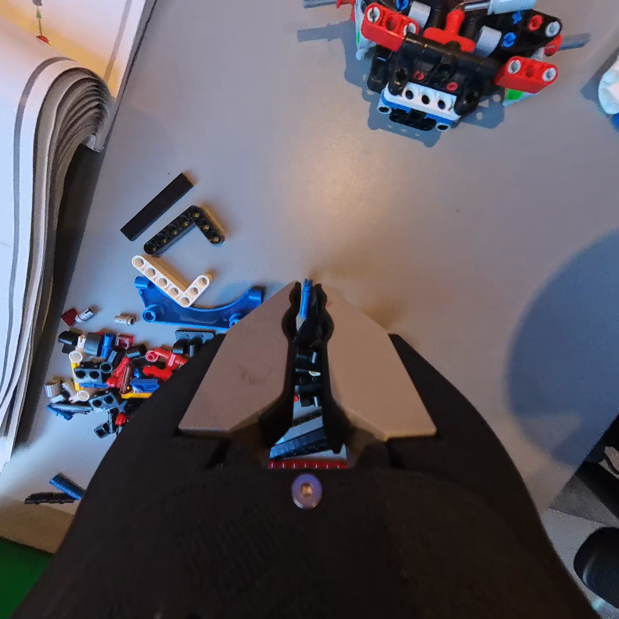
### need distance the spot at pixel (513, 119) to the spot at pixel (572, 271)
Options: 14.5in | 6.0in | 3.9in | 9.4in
3.9in

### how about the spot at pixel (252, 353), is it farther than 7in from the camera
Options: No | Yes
No

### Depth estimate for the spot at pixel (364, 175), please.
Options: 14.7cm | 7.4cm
14.7cm

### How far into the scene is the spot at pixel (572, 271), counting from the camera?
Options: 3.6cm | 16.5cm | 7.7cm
16.5cm

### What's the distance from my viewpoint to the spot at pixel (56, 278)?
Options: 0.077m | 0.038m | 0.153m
0.153m

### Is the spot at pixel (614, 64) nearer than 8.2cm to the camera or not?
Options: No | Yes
No

